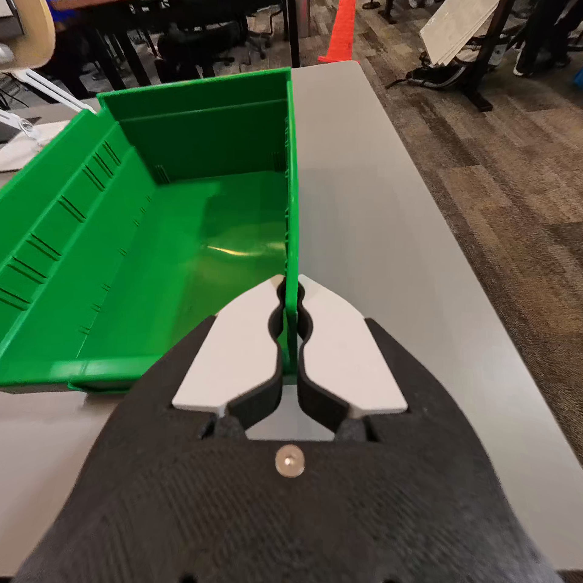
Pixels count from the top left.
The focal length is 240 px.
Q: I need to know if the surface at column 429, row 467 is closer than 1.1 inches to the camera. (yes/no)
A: no
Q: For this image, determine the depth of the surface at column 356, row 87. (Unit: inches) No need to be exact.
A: 18
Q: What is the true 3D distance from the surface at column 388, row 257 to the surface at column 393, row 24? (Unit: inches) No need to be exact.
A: 170
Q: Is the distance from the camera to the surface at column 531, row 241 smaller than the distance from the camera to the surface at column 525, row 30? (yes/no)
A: yes
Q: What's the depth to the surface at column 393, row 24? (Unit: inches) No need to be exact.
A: 115
